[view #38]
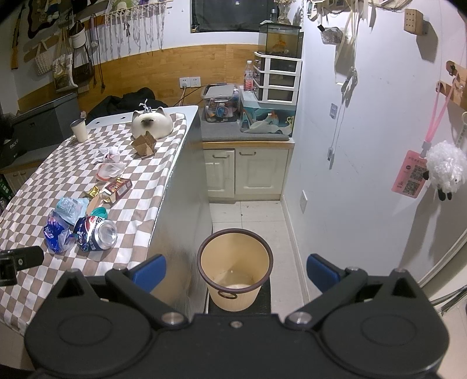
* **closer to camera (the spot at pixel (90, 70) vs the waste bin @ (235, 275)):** The waste bin @ (235, 275).
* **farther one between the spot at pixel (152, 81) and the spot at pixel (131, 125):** The spot at pixel (152, 81).
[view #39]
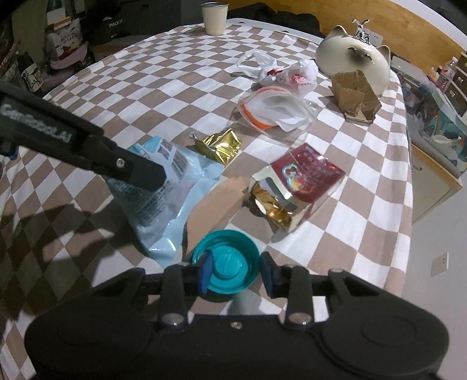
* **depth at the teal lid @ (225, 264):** 5.6 in.
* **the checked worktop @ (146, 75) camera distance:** 13.4 in.
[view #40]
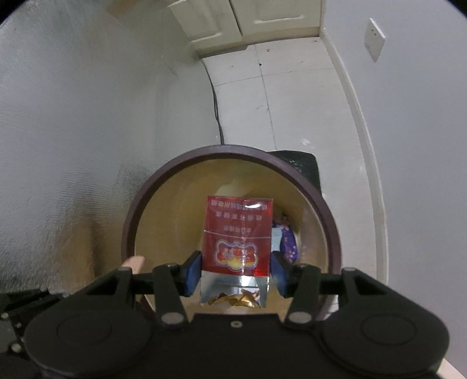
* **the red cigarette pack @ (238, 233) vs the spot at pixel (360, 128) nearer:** The red cigarette pack @ (238, 233).
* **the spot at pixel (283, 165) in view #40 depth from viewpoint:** 8.0 in.
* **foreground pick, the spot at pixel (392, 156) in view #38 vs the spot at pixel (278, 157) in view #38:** The spot at pixel (392, 156) in view #38.
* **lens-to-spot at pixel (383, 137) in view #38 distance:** 18.6 in.
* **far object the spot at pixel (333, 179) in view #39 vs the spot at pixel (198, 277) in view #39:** The spot at pixel (333, 179) in view #39.
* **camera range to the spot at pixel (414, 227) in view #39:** 37.0 in.
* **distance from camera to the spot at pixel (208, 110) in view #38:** 54.5 in.
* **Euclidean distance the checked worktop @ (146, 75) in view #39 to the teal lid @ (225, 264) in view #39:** 15.2 in.
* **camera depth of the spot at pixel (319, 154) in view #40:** 27.5 in.
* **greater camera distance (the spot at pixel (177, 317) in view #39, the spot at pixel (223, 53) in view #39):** The spot at pixel (223, 53) in view #39.
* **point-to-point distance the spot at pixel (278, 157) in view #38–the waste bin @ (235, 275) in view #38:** 32.6 in.
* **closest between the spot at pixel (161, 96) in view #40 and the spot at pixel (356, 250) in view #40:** The spot at pixel (161, 96) in view #40.
